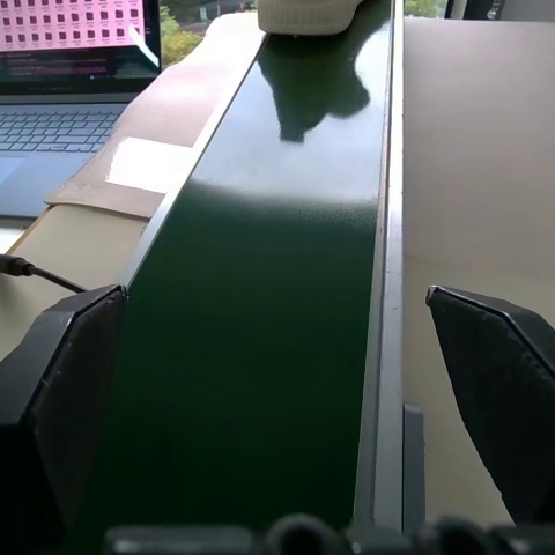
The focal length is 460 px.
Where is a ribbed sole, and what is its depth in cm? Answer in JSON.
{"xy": [280, 16], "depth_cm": 27.7}
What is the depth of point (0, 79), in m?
0.582
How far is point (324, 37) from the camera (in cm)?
27.4
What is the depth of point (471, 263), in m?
0.219
